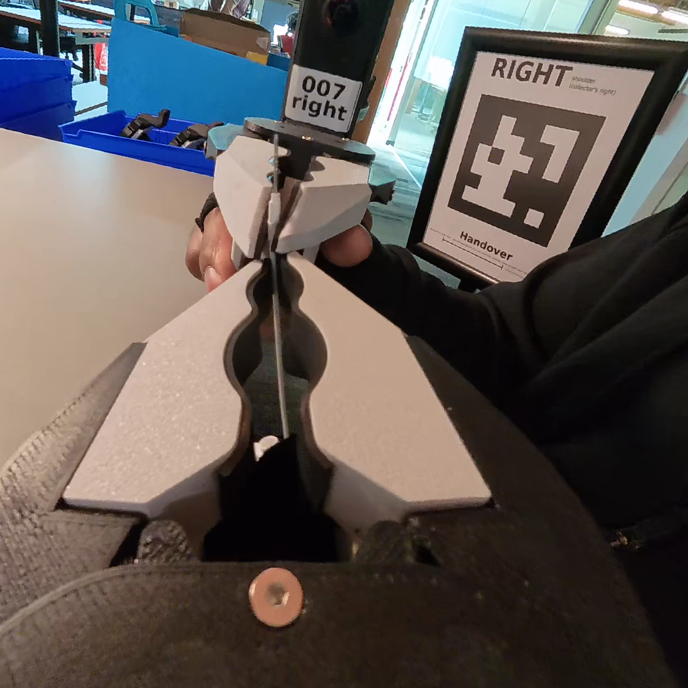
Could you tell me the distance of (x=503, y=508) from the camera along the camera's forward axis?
70 mm

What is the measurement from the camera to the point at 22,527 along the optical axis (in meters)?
0.06

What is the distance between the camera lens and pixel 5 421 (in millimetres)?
203

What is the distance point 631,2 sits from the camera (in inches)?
131.09

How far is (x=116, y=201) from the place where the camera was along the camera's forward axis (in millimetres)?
435

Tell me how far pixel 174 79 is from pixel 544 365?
76.8 centimetres

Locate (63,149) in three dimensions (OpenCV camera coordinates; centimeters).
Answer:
(-37.5, -25.9, 50.5)

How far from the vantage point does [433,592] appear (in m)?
0.06

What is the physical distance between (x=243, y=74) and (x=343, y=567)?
846 mm

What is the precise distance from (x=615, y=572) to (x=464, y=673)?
1.04 inches

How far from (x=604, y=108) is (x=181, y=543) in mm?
583

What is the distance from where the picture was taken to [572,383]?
316 millimetres

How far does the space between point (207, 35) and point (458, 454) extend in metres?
1.07

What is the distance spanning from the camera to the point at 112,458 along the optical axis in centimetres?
6.8

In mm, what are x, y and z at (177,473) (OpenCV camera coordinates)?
(-27, 20, 67)

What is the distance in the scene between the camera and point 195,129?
0.61m

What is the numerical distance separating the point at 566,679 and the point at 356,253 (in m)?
0.18

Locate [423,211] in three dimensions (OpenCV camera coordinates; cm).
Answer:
(11.4, -20.8, 68.0)
